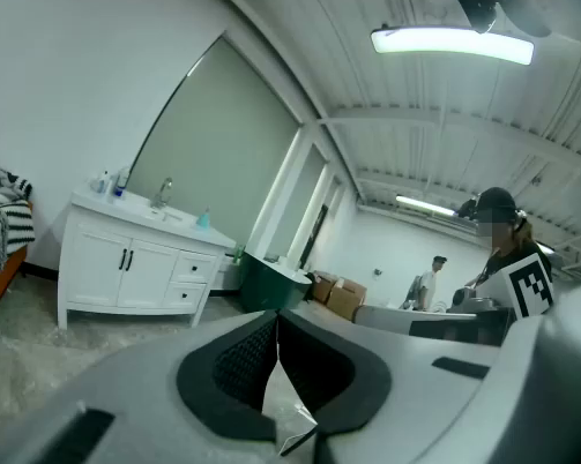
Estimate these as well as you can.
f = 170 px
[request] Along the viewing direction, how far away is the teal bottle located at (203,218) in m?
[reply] ~1.38 m
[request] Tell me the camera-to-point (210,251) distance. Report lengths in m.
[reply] ~1.12 m
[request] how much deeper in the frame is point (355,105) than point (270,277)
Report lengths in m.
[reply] ~0.34 m
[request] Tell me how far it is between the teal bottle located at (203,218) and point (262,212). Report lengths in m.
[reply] ~1.02 m
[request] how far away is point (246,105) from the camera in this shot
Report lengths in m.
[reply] ~1.59 m
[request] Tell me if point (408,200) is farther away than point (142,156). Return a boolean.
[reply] true
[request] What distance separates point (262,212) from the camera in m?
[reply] ~2.31 m
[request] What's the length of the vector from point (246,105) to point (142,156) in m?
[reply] ~1.20 m
